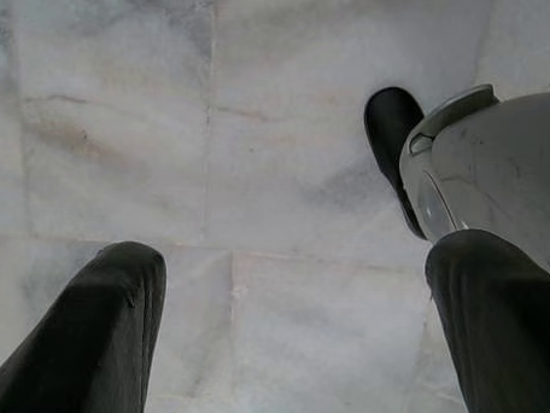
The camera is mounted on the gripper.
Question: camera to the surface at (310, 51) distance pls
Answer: Roughly 60.9 centimetres.

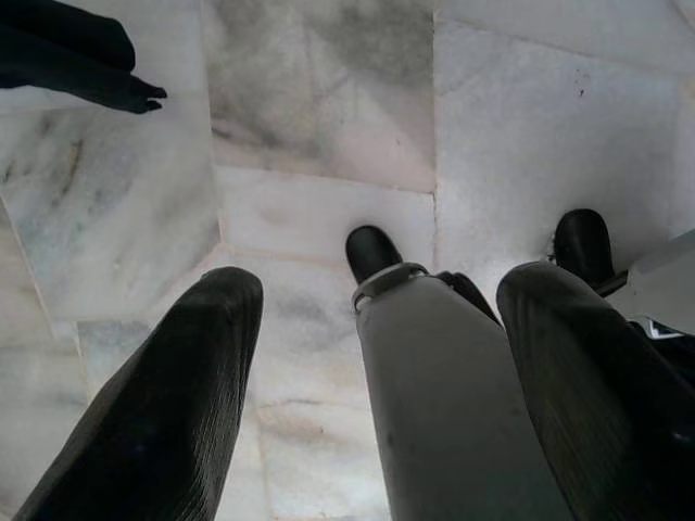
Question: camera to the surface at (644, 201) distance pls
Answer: Roughly 61.8 centimetres.

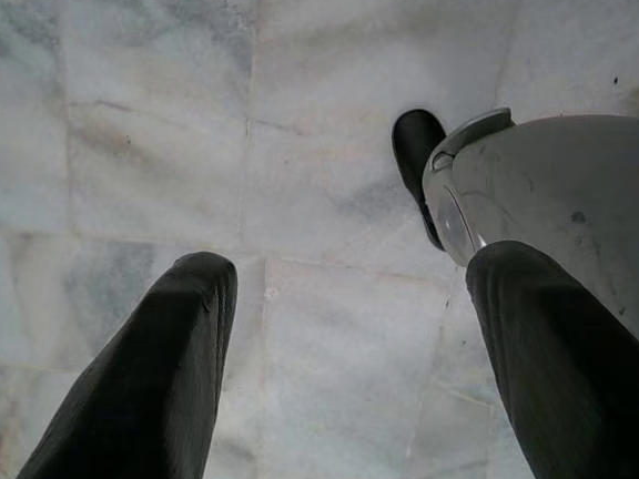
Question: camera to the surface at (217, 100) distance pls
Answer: Roughly 62.8 centimetres.

